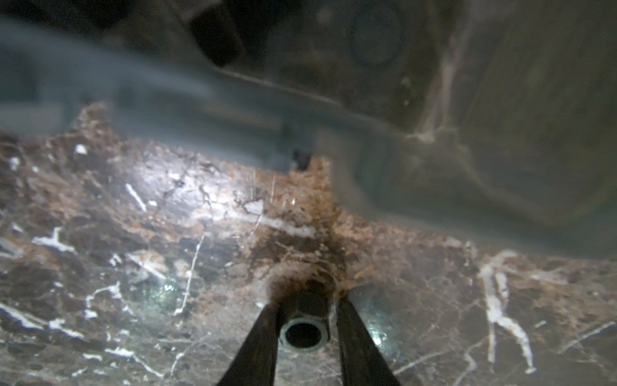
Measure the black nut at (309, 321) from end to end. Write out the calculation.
Physical size ≈ 2.0 cm
Opposite edges: (278, 321), (328, 321)
Size in pixels = 328 − 278 = 50 px
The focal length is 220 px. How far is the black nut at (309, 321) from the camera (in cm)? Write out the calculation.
Distance from the camera = focal length × physical size / size in pixels = 220 × 2.0 / 50 = 8.8 cm
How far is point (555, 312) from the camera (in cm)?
10.0
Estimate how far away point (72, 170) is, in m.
0.07
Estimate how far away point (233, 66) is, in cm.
6.1
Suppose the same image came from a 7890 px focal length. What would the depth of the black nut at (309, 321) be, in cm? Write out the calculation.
Distance from the camera = focal length × physical size / size in pixels = 7890 × 2.0 / 50 = 315.6 cm
